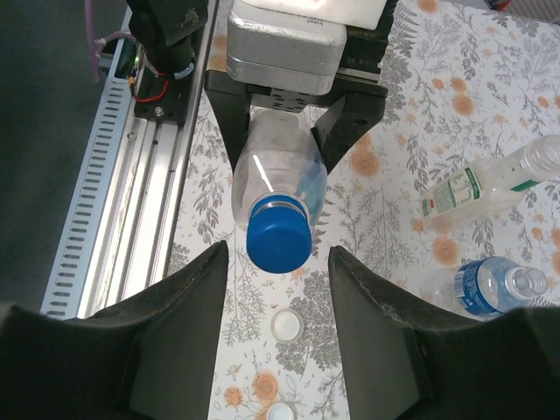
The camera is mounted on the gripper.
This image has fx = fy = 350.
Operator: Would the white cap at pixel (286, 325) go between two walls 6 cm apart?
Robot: yes
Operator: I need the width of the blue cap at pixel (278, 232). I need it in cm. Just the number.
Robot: 2.9
